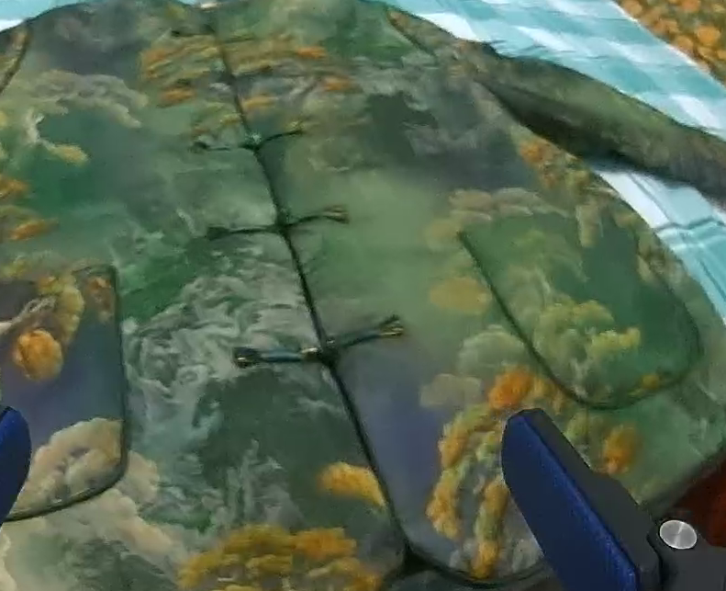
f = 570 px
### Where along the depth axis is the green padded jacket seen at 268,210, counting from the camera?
13.1 inches

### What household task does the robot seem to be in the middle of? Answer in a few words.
Folding or arranging clothing

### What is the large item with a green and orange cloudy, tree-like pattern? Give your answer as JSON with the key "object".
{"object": "jacket"}

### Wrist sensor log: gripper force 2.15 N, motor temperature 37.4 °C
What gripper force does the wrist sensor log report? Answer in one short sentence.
The gripper force is 2.15 N.

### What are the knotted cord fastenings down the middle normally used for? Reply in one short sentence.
They are used to hold the two front edges closed.

